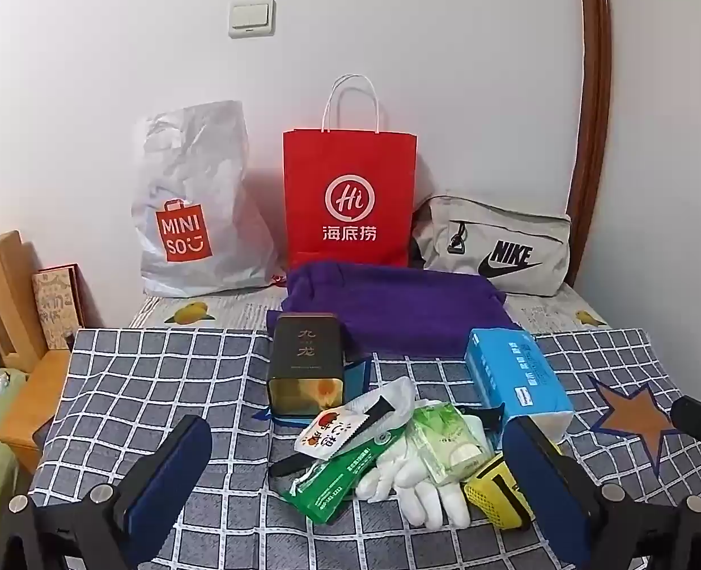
As the crow flies, the surface at (349, 178) to the surface at (581, 233) is 64.5 cm.
Going straight from the surface at (514, 215) to the surface at (148, 58) covers 82.4 cm.
Of the surface at (192, 273) and the surface at (581, 233), the one in front from the camera's view is the surface at (192, 273).
The estimated depth of the surface at (616, 93) from the camera is 57.3 cm.
The estimated distance from the surface at (616, 93) to the surface at (192, 273) is 102.7 cm.
From the viewpoint of this photo, the surface at (148, 58) is 51.7 cm away.
Between the surface at (305, 367) and the surface at (349, 178), the one that lies farther from the camera is the surface at (349, 178).
